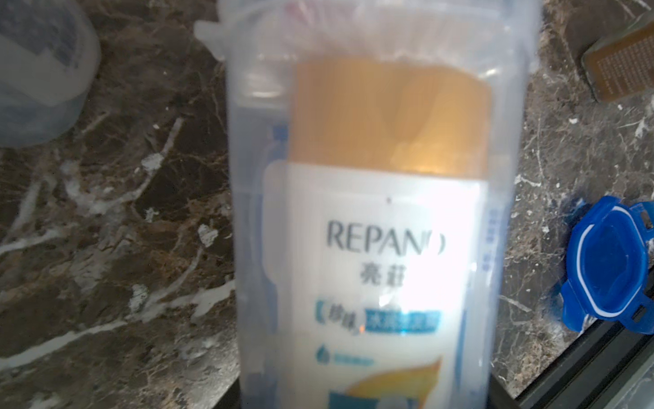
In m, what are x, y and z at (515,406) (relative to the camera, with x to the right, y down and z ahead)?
(0.048, 0.049, 0.070)

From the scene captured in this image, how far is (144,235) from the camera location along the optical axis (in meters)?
0.15

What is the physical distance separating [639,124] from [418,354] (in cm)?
32.2

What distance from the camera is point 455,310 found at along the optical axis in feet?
0.19

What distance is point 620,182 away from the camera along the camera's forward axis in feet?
0.74

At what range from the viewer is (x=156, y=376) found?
151 mm

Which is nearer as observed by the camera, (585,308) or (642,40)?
(642,40)

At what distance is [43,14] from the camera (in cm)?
11.2

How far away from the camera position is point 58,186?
0.480 feet

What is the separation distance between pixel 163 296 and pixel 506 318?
0.21 m

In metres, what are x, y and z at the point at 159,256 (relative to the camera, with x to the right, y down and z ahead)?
(-0.078, 0.024, 0.153)

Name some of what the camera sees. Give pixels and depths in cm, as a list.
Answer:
- white bottle [379,253]: 5.3 cm

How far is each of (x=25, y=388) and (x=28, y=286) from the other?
0.133 feet

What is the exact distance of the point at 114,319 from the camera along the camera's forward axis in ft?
0.49

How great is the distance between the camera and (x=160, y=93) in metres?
0.16

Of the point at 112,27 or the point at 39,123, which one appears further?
the point at 112,27

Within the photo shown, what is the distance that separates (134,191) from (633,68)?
314mm

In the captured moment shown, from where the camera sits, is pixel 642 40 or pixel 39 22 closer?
pixel 39 22
